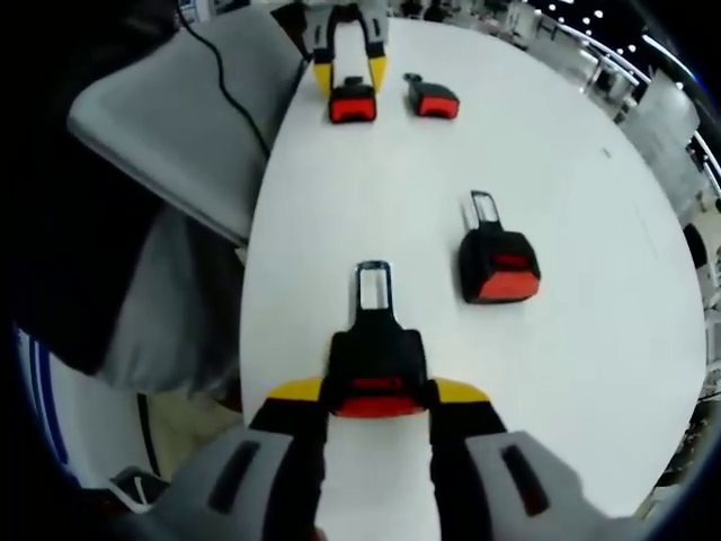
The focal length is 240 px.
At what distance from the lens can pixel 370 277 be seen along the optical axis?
0.503 ft

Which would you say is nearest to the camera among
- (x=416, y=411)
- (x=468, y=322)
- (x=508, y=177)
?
(x=416, y=411)

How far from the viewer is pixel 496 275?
124mm

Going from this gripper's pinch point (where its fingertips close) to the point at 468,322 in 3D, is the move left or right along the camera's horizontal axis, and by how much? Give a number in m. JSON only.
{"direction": "right", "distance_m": 0.060}

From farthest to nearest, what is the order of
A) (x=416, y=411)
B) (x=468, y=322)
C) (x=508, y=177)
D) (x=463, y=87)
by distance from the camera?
(x=463, y=87)
(x=508, y=177)
(x=468, y=322)
(x=416, y=411)

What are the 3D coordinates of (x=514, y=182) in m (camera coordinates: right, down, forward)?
(0.144, -0.093, 0.191)

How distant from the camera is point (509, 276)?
12.4 centimetres

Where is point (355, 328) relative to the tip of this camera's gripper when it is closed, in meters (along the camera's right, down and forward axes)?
(-0.011, -0.033, 0.002)

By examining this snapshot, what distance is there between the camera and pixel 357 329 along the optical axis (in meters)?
0.127

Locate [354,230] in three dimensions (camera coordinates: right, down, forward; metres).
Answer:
(-0.010, -0.032, 0.166)

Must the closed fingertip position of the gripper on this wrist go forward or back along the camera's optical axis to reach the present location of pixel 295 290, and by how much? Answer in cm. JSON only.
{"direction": "forward", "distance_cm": 2.4}

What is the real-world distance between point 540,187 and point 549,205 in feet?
0.079

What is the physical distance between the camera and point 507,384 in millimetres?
126

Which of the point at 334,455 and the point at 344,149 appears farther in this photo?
the point at 344,149

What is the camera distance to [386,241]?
163mm

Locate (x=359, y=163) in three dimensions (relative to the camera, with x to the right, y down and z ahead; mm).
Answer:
(-7, -98, 192)

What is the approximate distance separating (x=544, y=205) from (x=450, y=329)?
167 mm

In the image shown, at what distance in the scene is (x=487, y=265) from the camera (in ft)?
0.416

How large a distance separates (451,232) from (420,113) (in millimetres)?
158

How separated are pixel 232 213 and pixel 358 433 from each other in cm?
17.7

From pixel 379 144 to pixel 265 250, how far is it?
0.468ft

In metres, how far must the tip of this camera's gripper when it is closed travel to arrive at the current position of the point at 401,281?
0.067

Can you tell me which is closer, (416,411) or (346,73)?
(416,411)

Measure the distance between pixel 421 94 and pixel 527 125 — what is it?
0.618 feet

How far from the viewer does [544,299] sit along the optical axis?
0.484 ft

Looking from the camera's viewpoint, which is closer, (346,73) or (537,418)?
(537,418)

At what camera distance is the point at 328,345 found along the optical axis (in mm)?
137
